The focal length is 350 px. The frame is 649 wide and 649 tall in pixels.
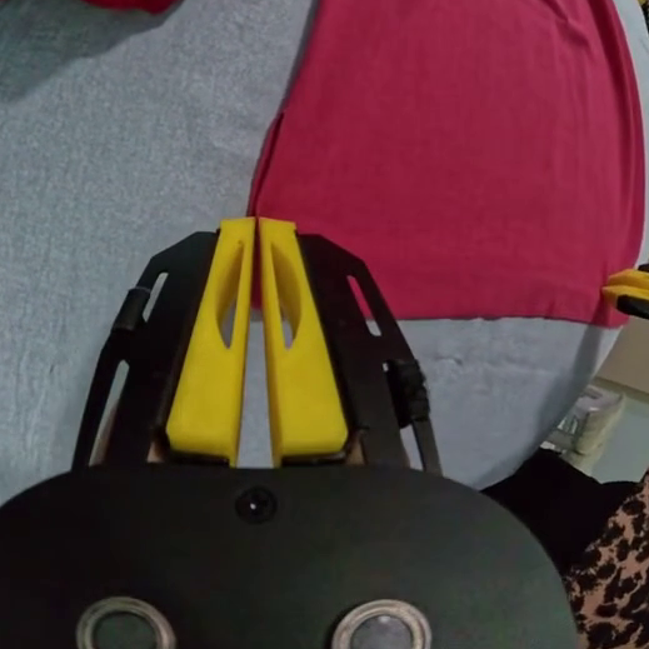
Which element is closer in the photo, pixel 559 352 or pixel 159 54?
pixel 159 54

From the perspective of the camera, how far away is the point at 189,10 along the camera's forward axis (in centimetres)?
12.7

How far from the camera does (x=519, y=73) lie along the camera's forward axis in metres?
0.225

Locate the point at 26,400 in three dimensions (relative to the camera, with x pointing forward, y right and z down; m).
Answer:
(0.155, -0.162, 0.055)

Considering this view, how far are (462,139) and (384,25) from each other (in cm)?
9.3

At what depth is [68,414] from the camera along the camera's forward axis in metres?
0.167

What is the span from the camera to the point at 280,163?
6.77 inches

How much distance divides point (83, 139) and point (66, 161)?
14 mm

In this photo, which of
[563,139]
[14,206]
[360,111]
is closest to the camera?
[14,206]

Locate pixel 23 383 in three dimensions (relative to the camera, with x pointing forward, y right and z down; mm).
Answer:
(151, -162, 44)

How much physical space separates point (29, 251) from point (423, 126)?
0.245 meters

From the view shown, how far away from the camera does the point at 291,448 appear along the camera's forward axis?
70 millimetres

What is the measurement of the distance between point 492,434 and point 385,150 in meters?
0.281

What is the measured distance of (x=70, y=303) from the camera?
151 millimetres

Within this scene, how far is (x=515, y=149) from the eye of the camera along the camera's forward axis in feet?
0.783

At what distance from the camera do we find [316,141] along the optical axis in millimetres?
176

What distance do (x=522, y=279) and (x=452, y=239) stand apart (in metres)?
0.089

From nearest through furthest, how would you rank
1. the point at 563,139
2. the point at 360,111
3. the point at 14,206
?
the point at 14,206
the point at 360,111
the point at 563,139

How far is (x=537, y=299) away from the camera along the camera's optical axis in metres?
0.287

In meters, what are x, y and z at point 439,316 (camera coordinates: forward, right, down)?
(0.245, 0.080, -0.003)

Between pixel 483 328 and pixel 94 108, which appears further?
pixel 483 328

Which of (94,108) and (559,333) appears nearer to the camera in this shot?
(94,108)

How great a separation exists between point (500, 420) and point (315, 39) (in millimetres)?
353
